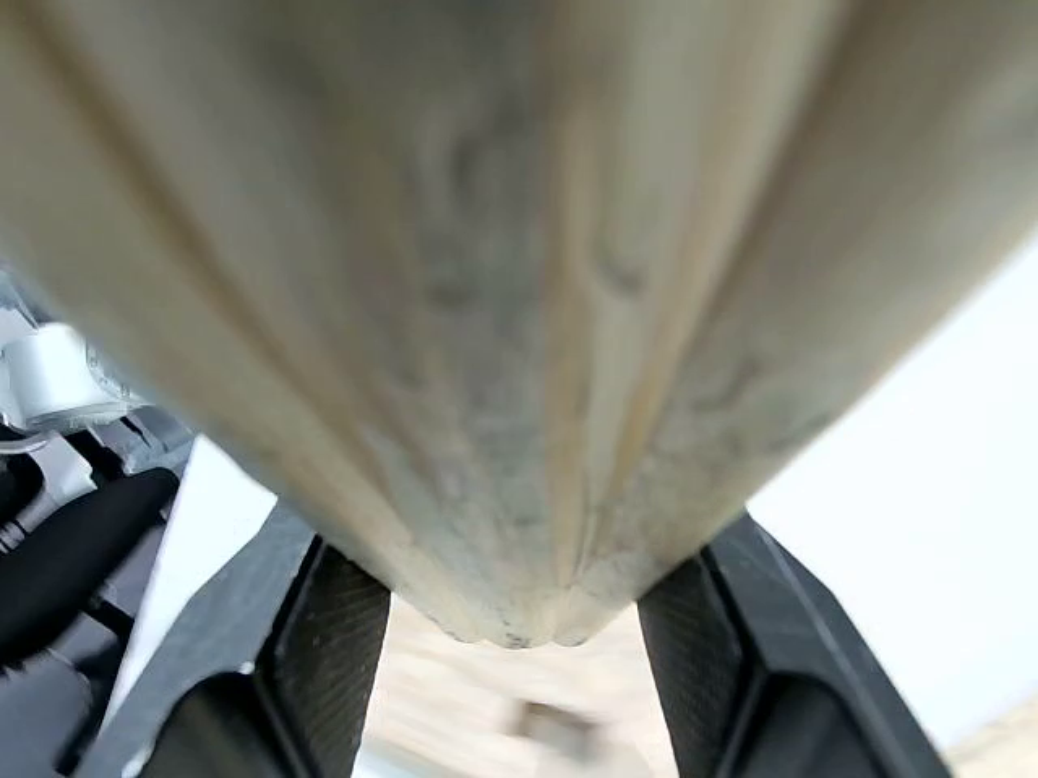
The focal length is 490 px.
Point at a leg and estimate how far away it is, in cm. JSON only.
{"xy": [519, 292], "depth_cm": 3.6}
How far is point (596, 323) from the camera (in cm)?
3.8
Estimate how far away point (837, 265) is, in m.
0.035
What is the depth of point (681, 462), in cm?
5.1
